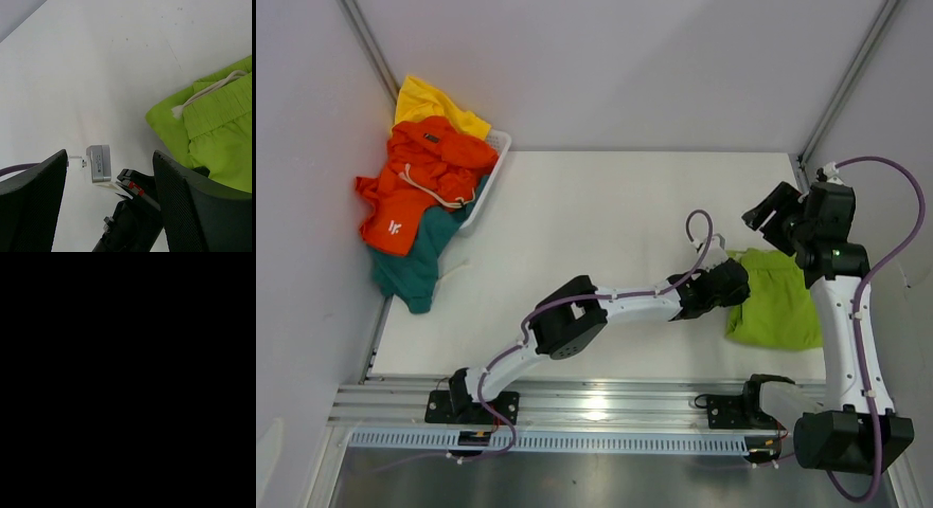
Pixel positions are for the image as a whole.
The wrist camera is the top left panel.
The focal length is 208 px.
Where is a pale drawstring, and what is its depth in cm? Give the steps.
Position in the image: (203, 93)
Edges: (173, 114), (241, 70)
Span in pixels = √((241 − 173)² + (114 − 70)²) = 81 px
True span ≈ 12.0 cm
Depth = focal length × true span / span in pixels = 208 × 12.0 / 81 = 30.8 cm
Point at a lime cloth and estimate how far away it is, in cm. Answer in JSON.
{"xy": [235, 141], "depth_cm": 29.8}
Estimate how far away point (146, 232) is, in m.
0.241
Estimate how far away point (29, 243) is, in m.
0.081
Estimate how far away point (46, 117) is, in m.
0.537
